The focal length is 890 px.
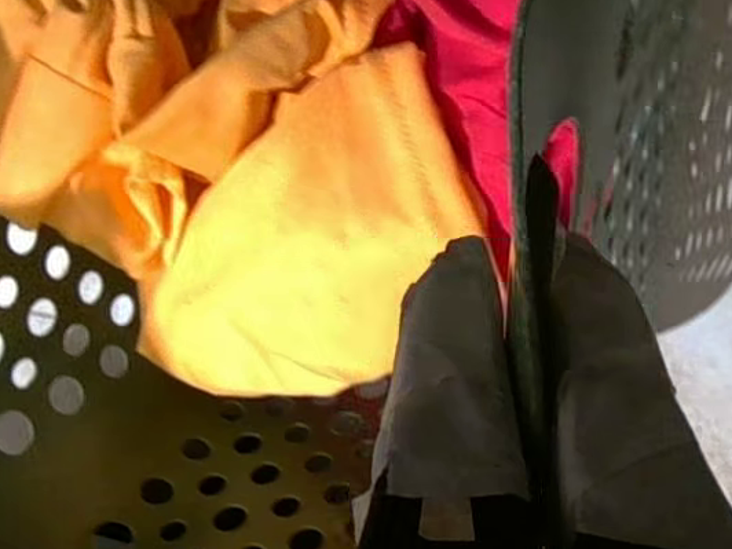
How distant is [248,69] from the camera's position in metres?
0.32

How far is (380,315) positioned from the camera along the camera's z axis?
0.32 metres

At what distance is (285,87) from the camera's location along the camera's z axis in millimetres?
328

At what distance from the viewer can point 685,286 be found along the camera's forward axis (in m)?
0.48

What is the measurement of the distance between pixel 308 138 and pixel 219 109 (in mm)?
32

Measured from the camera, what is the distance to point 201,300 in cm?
32.8

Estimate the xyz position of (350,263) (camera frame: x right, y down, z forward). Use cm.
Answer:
(-0.5, -0.4, 31.3)

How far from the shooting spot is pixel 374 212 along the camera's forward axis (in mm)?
312

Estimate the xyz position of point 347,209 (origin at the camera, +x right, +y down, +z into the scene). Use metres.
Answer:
(-0.006, -0.023, 0.312)

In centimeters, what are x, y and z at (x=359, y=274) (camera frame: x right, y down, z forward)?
(-0.2, 0.0, 31.4)

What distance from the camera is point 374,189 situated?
1.031 ft

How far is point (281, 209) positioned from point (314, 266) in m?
0.02

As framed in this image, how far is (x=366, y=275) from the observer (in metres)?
0.31

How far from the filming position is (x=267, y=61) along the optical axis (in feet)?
1.05
